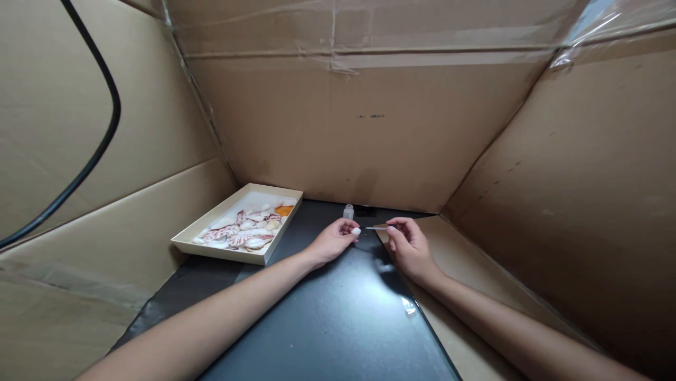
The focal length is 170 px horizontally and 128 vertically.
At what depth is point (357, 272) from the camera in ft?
0.969

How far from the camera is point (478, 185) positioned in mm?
329

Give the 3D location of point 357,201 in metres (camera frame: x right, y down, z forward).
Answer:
(0.066, 0.047, 0.450)

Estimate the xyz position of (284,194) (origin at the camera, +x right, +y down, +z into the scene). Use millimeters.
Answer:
(-146, 22, 503)

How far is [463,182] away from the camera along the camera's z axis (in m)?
0.357

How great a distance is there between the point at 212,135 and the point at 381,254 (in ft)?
1.622

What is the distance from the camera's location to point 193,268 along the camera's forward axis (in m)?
0.300

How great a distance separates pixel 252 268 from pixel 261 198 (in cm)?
24.4

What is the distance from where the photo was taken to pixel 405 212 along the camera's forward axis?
47.9cm

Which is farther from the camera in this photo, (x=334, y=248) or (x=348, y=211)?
(x=348, y=211)

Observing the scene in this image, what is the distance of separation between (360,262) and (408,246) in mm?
112

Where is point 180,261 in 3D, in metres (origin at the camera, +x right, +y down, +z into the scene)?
(-0.281, 0.176, 0.305)

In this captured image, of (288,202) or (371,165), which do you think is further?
(288,202)

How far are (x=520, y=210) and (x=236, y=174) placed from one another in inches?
24.11

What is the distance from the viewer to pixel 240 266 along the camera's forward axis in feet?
0.983

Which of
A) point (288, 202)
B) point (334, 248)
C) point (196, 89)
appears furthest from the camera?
point (288, 202)

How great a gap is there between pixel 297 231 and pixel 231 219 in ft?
0.517

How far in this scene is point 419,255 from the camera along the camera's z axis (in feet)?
0.807

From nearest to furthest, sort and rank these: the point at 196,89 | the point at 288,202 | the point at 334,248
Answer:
the point at 334,248 → the point at 196,89 → the point at 288,202

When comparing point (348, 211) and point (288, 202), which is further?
point (288, 202)

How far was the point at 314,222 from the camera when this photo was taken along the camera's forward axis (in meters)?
0.444

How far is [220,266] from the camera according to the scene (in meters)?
0.303

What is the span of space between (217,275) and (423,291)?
33.7 centimetres
